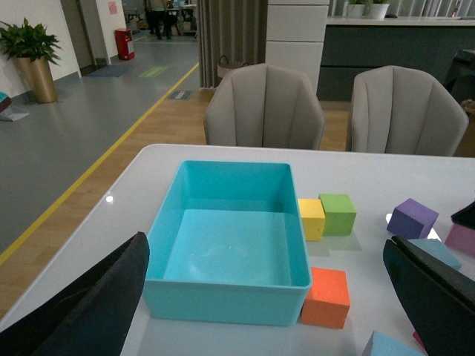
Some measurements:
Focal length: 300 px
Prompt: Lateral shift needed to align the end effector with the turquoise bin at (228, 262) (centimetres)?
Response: It comes to 2.5 centimetres left.

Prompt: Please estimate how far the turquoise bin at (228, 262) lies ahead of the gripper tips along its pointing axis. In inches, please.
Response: Around 12.3 inches to go.

